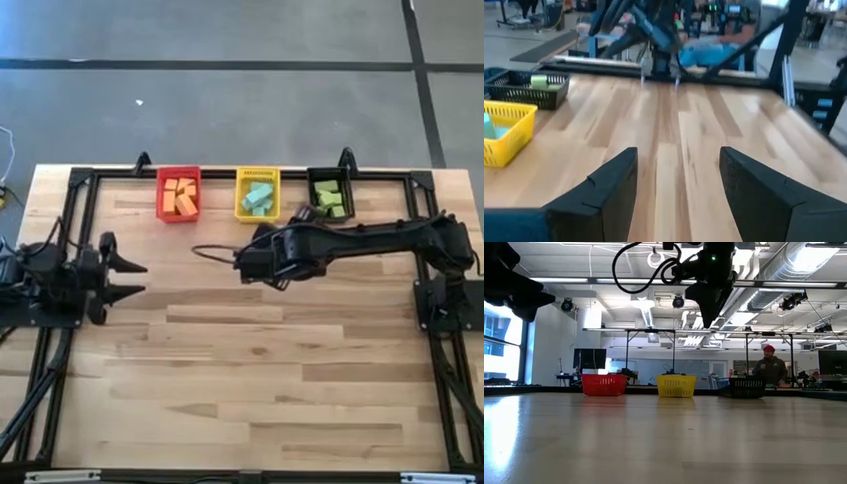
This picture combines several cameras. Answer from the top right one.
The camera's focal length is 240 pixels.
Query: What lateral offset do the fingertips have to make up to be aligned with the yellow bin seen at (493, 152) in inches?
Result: left by 10
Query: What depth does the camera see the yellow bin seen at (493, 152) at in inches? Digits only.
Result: 13
